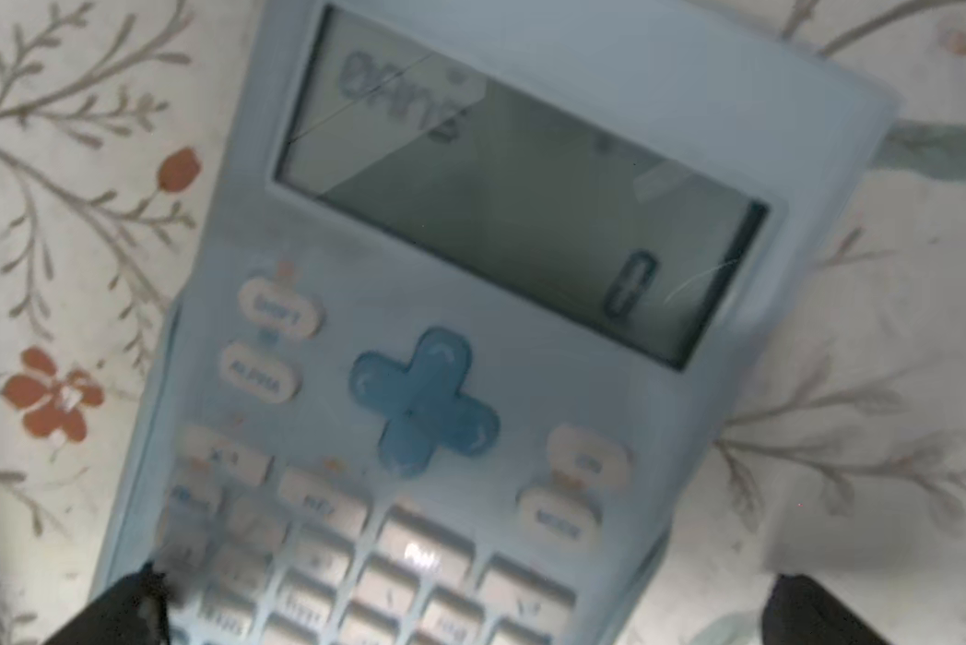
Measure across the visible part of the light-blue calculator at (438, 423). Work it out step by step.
Real size ~ 7.6 cm
Edges: (176, 309), (670, 525)
Size in the image = sqrt((670 - 176)**2 + (525 - 309)**2) = 539 px
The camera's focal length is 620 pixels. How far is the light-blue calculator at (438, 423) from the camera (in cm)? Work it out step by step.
Distance = focal length * real size / size in the image = 620 * 7.6 / 539 = 8.7 cm
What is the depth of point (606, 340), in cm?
8.2
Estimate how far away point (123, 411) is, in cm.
11.4
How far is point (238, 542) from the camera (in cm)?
9.6
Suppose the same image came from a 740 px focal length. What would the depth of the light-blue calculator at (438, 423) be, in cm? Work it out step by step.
Distance = focal length * real size / size in the image = 740 * 7.6 / 539 = 10.4 cm
